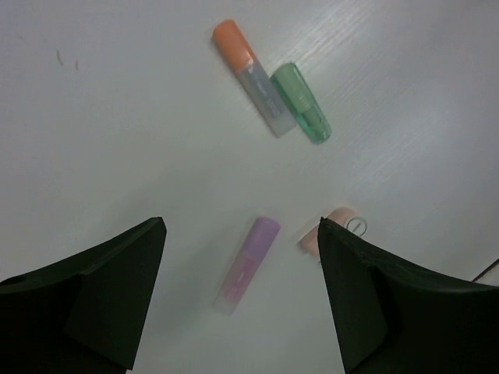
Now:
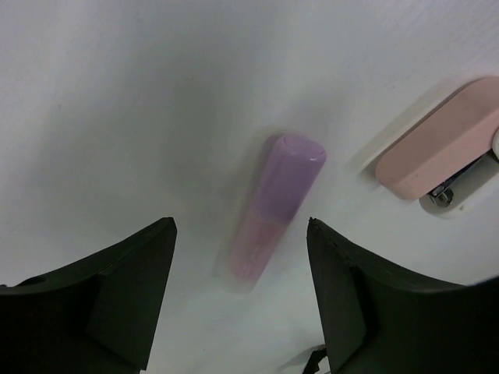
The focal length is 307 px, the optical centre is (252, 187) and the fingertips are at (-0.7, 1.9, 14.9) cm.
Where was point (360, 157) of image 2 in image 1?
[295, 236]
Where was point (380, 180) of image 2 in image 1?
[306, 249]
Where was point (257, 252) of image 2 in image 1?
[242, 278]
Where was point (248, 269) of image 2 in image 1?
[234, 291]
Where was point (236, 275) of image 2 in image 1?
[225, 297]
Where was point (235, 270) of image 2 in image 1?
[224, 295]
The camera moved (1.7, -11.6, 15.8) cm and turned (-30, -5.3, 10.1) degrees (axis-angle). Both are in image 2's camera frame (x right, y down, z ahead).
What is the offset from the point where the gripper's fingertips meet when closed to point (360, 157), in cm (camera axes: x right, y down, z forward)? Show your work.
Match in image 1: (295, 236)
Lens distortion: small
Without the rotation = (295, 236) rotated by (30, 5.3, -10.1) degrees = (322, 57)
Parallax in y = 57 - 157 = -100 px
Pixels from centre = 57 - 187 = -130 px
Depth = (focal length × move down - pixels from centre × move ahead) / parallax = (307 × (-11.6) - (-130) × 15.8) / (-100) = (-3561.2 - (-2054)) / (-100) = -1507.2 / (-100) = 15.1 cm
Right of the camera = (x - centre x) × depth / focal length = (360 - 252) × 15.1 / 307 = 5.3 cm
Down from the camera = (y - centre y) × depth / focal length = (157 - 187) × 15.1 / 307 = -1.5 cm
Offset = (right, down, depth) - fingertips = (5.3, -1.5, 15.1) - (-0.7, 1.9, 14.9) = (6.0, -3.4, 0.2) cm
If I closed now, would that point be between the fingertips? no
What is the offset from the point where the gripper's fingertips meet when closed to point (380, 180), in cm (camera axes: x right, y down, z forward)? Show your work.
Match in image 1: (306, 249)
Lens distortion: small
Without the rotation = (306, 249) rotated by (30, 5.3, -10.1) degrees = (335, 70)
Parallax in y = 70 - 180 = -110 px
Pixels from centre = 70 - 187 = -117 px
Depth = (focal length × move down - pixels from centre × move ahead) / parallax = (307 × (-11.6) - (-117) × 15.8) / (-110) = (-3561.2 - (-1848.6)) / (-110) = -1712.6 / (-110) = 15.6 cm
Right of the camera = (x - centre x) × depth / focal length = (380 - 252) × 15.6 / 307 = 6.5 cm
Down from the camera = (y - centre y) × depth / focal length = (180 - 187) × 15.6 / 307 = -0.4 cm
Offset = (right, down, depth) - fingertips = (6.5, -0.4, 15.6) - (-0.7, 1.9, 14.9) = (7.2, -2.3, 0.7) cm
If I closed now, would that point be between the fingertips? no
